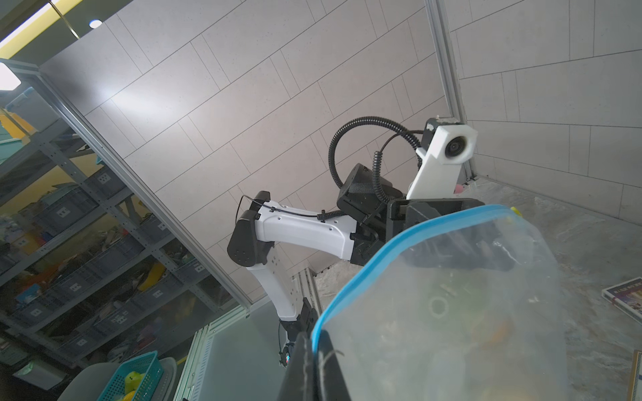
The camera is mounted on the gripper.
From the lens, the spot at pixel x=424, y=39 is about 71.9 cm away.
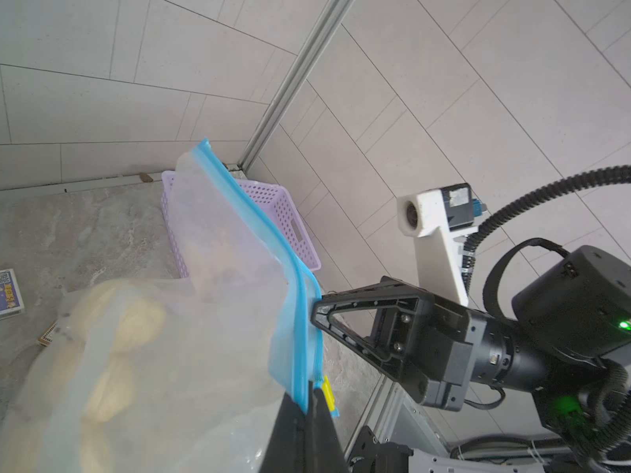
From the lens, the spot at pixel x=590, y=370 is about 20.9 cm away.
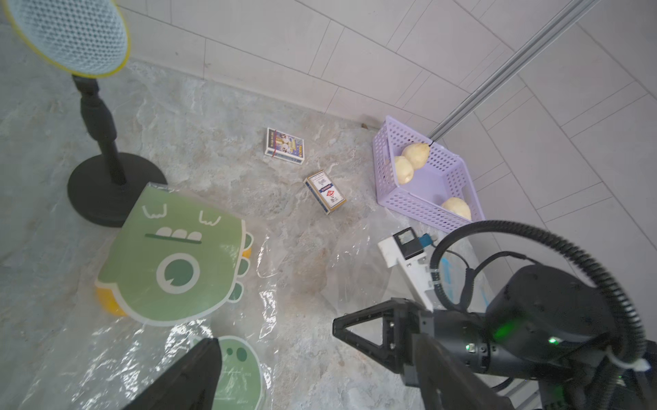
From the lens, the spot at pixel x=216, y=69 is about 53.0 cm away.
